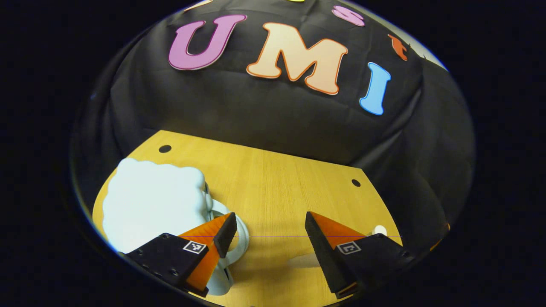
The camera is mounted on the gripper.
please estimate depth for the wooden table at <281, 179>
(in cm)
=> ~44.1 centimeters
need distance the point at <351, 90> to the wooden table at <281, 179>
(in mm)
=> ~490 millimeters
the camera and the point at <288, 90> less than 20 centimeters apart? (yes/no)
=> No
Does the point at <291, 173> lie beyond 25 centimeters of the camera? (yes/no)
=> Yes
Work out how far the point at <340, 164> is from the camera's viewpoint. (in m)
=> ~0.653 meters
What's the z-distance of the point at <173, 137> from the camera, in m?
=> ~0.490 meters
